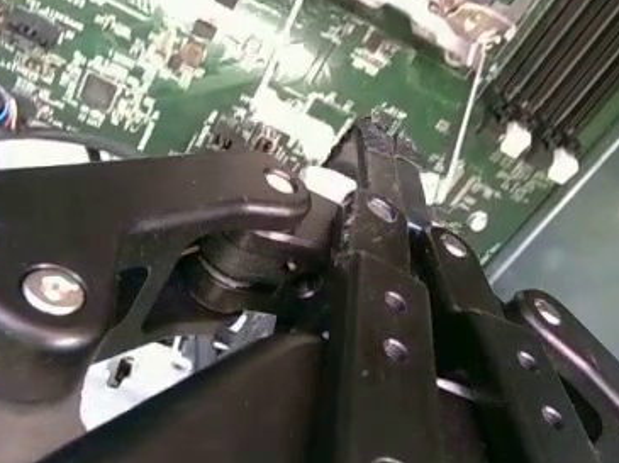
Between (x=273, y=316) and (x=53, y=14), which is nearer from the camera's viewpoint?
(x=273, y=316)

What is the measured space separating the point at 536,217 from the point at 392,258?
0.538ft

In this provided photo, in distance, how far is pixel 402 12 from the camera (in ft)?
0.682

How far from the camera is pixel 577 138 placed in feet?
0.777

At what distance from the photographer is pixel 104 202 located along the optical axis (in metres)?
0.087

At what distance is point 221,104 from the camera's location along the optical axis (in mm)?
236

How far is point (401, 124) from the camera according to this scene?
23.7cm

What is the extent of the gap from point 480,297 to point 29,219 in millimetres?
71

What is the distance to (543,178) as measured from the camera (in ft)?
0.814

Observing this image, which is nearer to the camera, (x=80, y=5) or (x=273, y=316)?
(x=273, y=316)

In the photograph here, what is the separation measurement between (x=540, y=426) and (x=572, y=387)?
0.028m

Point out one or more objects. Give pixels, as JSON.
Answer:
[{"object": "thin wire locking lever", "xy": [467, 114]}]

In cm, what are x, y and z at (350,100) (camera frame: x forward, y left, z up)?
(23.3, -1.4, 4.6)

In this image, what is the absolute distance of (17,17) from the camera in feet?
0.721

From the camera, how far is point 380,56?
223 millimetres

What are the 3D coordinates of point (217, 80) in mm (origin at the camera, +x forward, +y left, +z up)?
(231, 31, 52)

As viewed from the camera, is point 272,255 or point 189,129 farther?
point 189,129

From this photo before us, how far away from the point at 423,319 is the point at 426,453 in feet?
0.083
